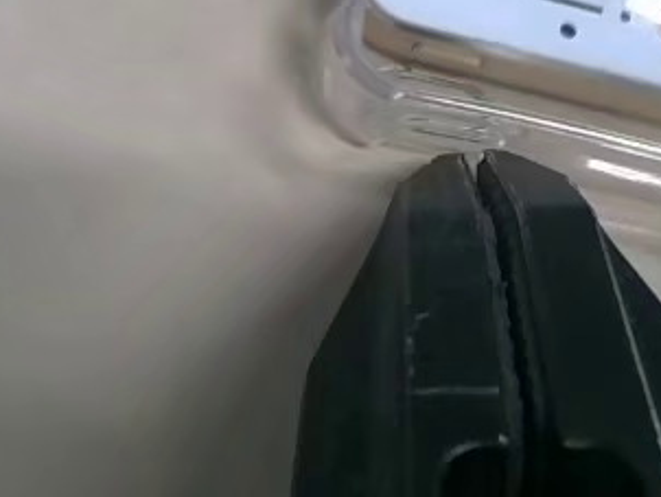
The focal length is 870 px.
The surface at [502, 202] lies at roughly 83 millimetres from the camera.
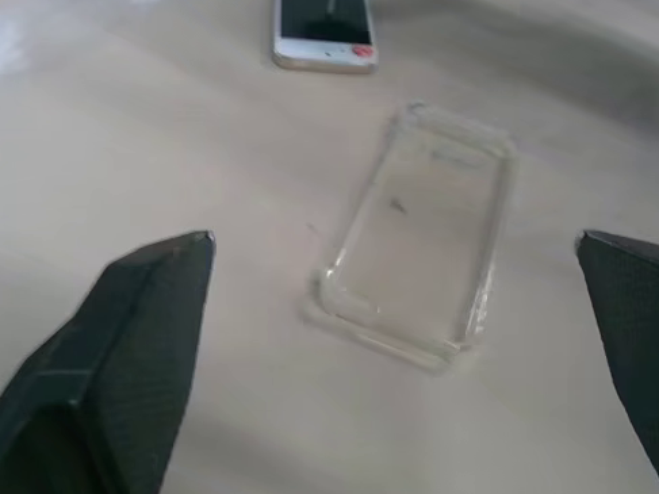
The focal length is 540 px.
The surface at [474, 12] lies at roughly 329 millimetres from the camera.
